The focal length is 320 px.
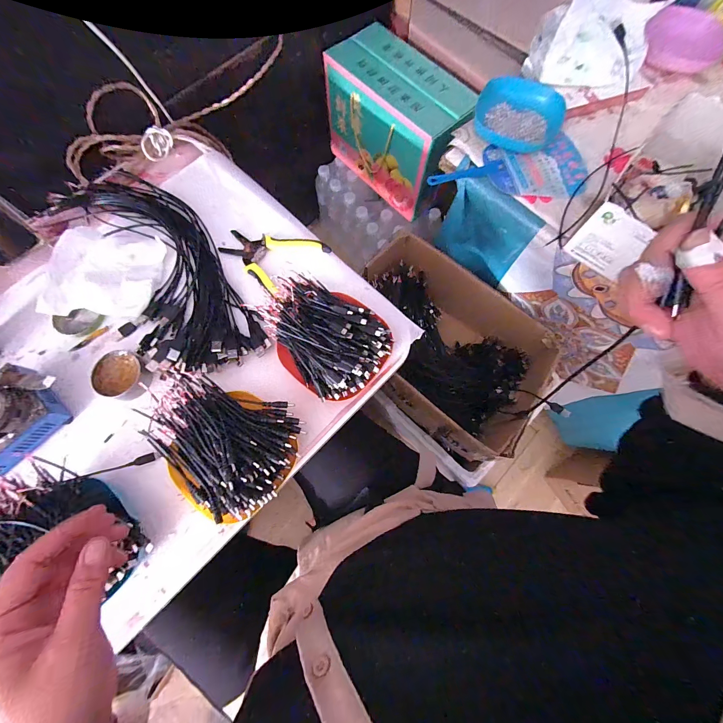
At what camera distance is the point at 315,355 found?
0.401m

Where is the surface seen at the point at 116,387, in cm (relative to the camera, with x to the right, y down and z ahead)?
(-32.5, 3.5, 42.6)

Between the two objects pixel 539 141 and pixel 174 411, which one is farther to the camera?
pixel 539 141

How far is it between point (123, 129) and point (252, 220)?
0.267 metres

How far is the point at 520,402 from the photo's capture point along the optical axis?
691 mm

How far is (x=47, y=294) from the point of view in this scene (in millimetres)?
460

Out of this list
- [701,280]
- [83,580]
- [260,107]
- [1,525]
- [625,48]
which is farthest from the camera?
[260,107]

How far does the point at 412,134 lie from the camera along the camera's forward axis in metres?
0.660

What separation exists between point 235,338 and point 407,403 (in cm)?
37.2

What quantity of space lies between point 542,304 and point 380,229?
0.464 metres

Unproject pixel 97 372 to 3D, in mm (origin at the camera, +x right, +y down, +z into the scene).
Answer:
(-349, 14, 426)

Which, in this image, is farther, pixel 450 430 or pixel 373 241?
pixel 373 241

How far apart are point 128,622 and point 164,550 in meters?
0.076

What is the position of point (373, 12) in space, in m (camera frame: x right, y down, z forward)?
(0.029, -0.820, 0.756)

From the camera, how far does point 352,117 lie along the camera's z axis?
0.750 m

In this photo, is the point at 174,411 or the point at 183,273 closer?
the point at 174,411

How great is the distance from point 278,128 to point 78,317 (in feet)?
2.230

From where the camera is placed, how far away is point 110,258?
484 millimetres

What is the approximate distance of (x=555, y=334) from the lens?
2.117 feet

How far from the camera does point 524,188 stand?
50.8cm

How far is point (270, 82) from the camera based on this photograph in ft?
2.518

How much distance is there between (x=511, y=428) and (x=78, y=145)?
936 mm

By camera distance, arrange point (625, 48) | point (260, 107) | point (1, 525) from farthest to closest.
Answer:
point (260, 107), point (625, 48), point (1, 525)
